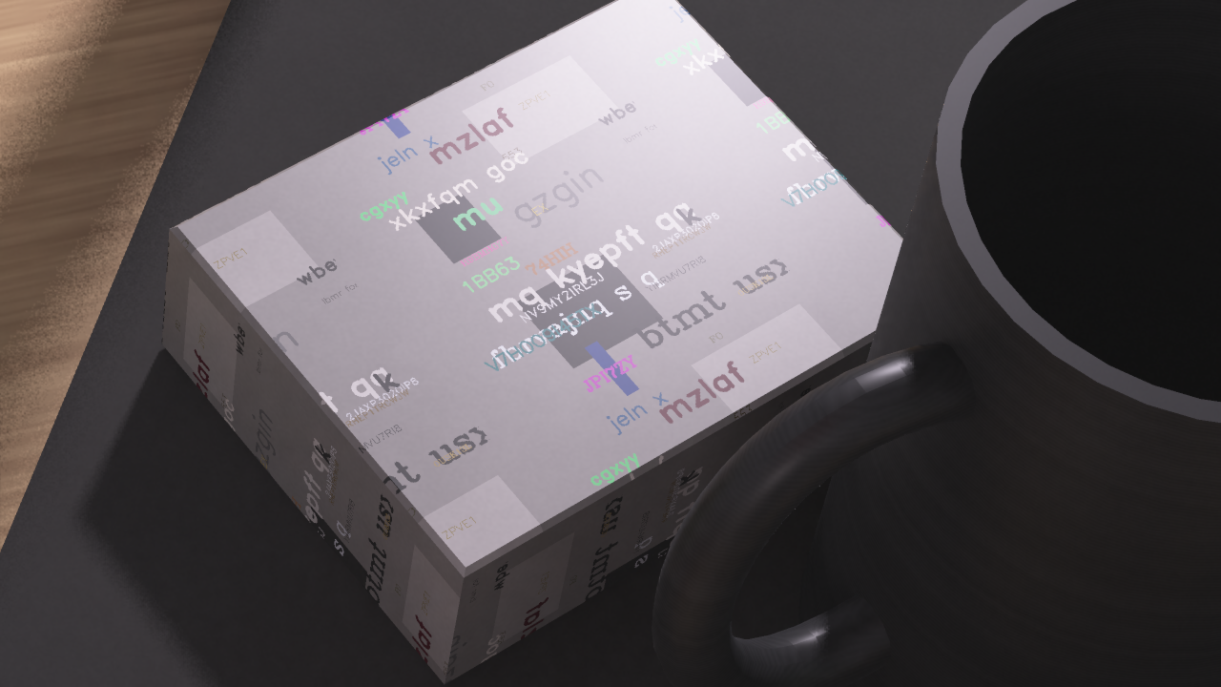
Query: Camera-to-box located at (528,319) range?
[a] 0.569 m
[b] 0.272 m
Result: a
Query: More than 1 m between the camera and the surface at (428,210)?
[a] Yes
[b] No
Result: b
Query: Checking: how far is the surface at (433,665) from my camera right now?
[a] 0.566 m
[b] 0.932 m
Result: a
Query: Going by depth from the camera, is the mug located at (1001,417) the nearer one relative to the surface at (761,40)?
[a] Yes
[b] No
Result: a
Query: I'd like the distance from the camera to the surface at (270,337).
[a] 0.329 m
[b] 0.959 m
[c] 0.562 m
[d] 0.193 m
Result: c
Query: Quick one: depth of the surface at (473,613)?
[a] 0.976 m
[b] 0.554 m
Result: b
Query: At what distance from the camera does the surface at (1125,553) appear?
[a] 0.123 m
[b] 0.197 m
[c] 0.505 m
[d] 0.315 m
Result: c
